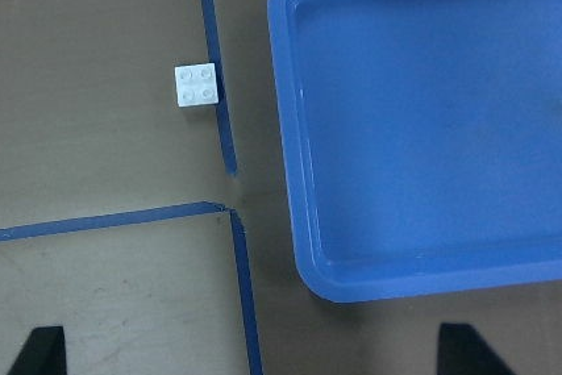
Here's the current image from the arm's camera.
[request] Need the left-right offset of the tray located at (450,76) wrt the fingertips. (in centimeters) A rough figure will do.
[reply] right 19 centimeters
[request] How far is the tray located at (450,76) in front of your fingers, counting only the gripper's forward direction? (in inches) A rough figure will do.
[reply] roughly 14 inches
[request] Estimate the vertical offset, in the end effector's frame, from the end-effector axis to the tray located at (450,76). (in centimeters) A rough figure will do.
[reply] up 5 centimeters
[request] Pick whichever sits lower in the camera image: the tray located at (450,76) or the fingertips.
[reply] the fingertips
